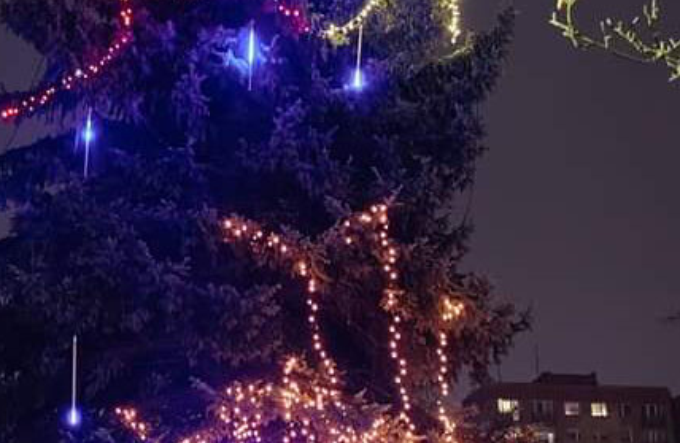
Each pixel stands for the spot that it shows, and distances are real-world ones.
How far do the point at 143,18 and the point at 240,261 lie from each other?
103 inches

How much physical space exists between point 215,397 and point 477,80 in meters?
4.29

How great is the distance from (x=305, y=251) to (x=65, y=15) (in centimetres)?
351

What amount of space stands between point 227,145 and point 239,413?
3064 millimetres

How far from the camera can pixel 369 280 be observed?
998cm

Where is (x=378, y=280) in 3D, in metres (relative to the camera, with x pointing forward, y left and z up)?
(9.96, -0.36, -0.54)

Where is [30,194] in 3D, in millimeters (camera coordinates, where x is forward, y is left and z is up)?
(10471, 3100, 269)

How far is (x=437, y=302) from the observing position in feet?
32.5

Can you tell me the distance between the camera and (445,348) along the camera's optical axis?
10435 mm

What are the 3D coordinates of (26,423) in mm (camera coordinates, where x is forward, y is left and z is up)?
(10053, 3012, -1943)

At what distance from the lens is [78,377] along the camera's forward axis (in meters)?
9.94

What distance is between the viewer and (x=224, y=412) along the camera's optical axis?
8.91 m

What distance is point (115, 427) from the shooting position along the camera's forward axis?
9.42 meters

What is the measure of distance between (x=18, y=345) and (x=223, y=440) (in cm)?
242

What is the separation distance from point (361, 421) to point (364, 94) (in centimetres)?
323

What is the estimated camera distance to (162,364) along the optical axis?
32.8ft

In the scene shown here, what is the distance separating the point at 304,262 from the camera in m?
9.40

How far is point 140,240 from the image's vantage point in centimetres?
909
